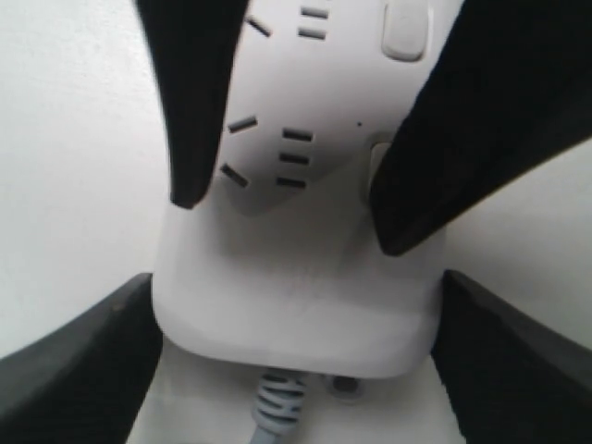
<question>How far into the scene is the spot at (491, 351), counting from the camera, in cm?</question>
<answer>8.0 centimetres</answer>
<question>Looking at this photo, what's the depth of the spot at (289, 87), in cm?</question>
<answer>11.6 centimetres</answer>
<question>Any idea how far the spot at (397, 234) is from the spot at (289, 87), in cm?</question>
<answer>4.7 centimetres</answer>
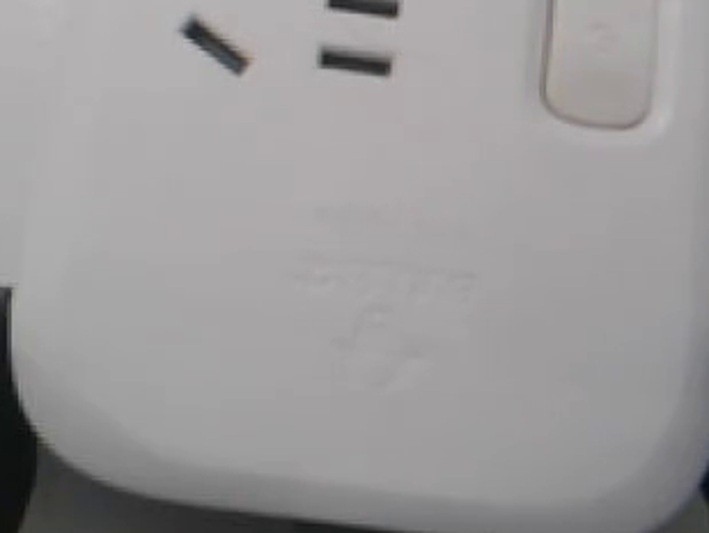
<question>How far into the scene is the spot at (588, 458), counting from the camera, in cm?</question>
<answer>10.5 centimetres</answer>
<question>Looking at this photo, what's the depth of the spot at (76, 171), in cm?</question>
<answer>10.5 centimetres</answer>
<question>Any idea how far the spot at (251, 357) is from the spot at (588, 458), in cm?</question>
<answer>3.2 centimetres</answer>
